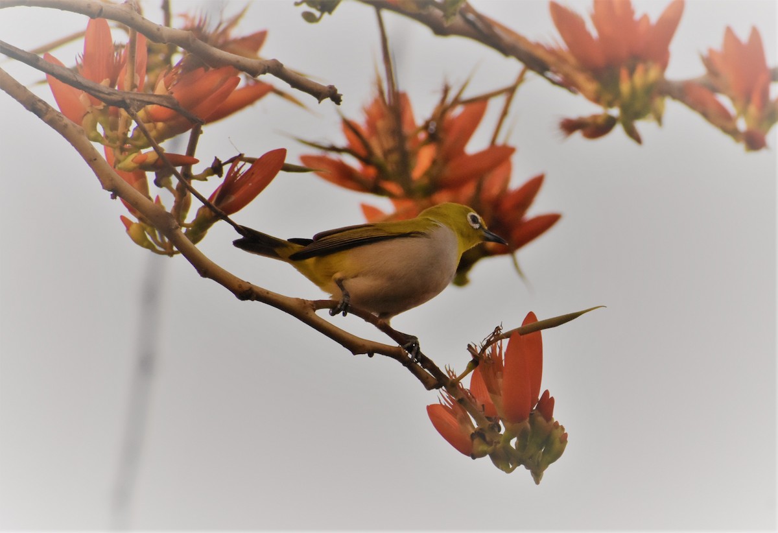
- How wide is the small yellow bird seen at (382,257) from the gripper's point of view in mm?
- Around 38 mm across.
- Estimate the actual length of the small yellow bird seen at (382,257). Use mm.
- Probably 107 mm.
